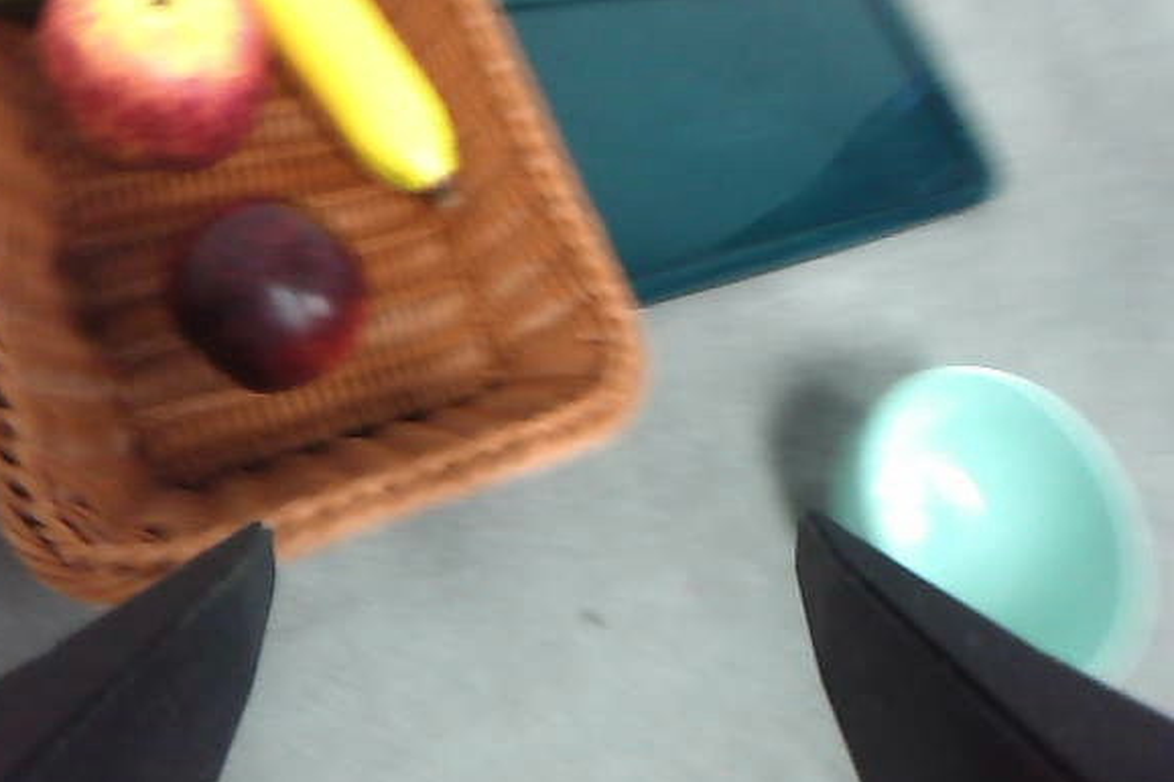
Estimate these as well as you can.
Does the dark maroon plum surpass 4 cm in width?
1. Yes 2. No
1.
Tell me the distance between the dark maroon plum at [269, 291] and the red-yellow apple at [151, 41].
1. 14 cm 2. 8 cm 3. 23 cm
2.
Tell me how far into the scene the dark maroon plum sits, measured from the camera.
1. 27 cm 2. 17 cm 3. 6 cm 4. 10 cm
1.
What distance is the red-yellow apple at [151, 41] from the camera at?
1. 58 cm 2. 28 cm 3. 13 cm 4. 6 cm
2.
